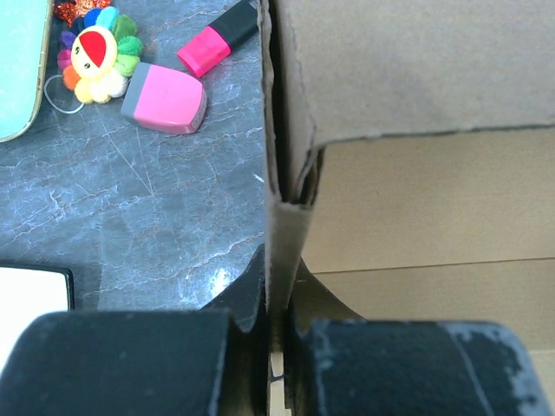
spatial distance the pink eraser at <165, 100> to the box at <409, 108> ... 22.4 cm
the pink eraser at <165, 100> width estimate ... 5.5 cm
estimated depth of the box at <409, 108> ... 4.8 cm
